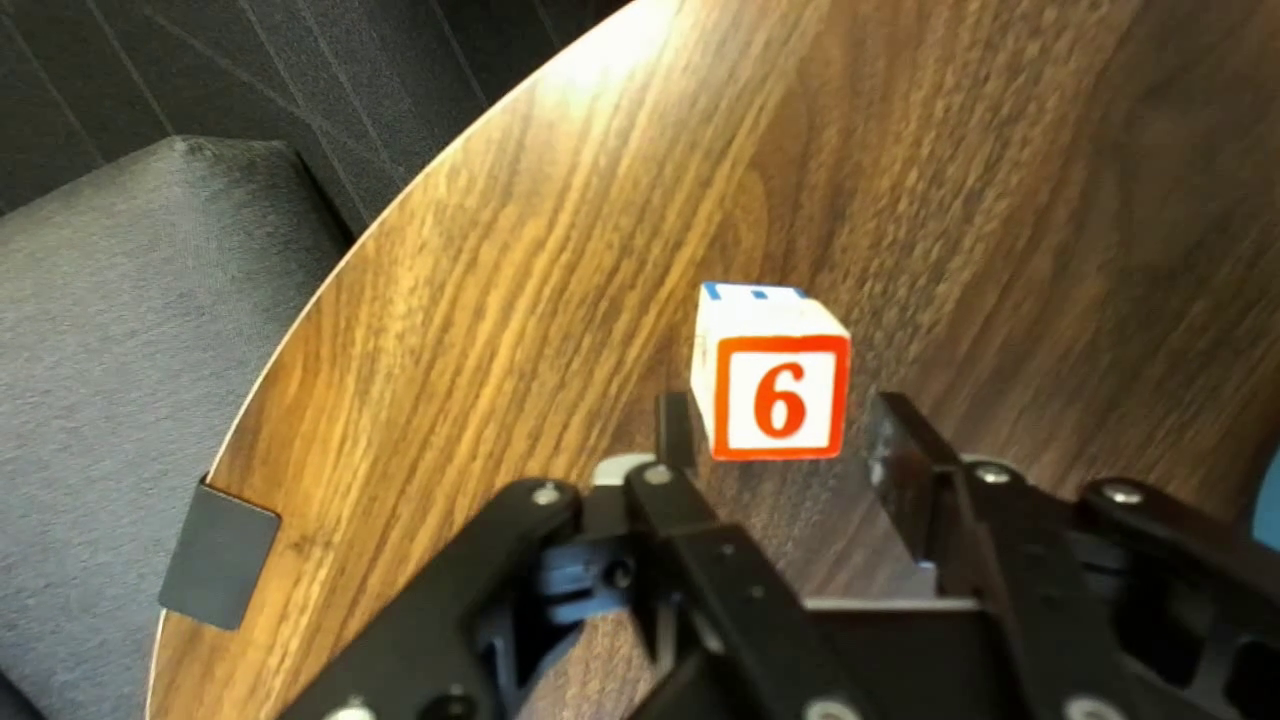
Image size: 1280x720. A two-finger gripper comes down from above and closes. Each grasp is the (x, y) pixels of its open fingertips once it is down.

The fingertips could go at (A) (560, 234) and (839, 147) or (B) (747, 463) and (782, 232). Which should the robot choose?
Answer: B

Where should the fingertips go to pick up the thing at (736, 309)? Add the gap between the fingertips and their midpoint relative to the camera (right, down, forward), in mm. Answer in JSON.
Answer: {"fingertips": [[657, 355], [857, 354]], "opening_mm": 52, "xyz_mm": [29, -2, 191]}

